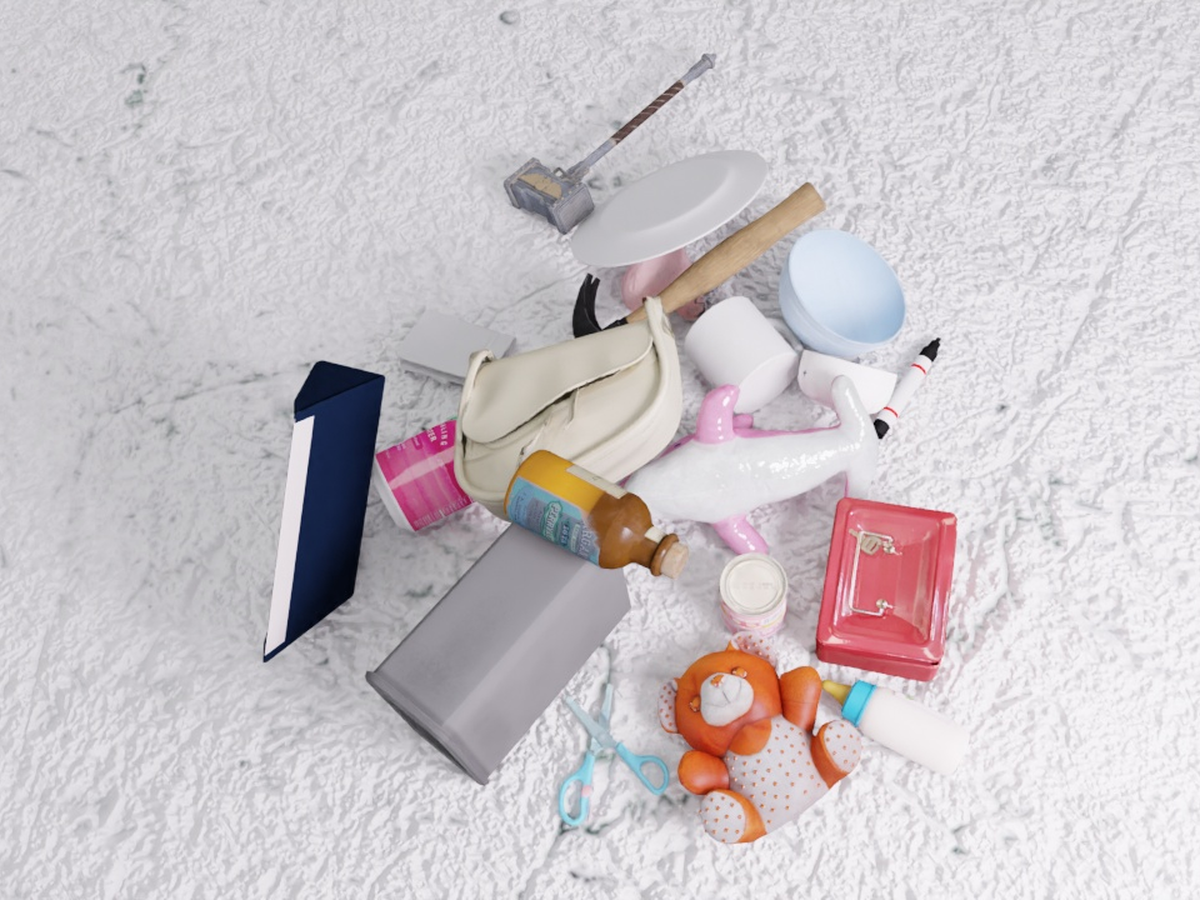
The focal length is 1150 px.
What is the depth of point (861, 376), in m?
1.191
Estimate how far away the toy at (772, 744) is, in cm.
105.6
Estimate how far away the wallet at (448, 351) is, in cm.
127.9
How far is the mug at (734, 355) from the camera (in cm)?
124.4
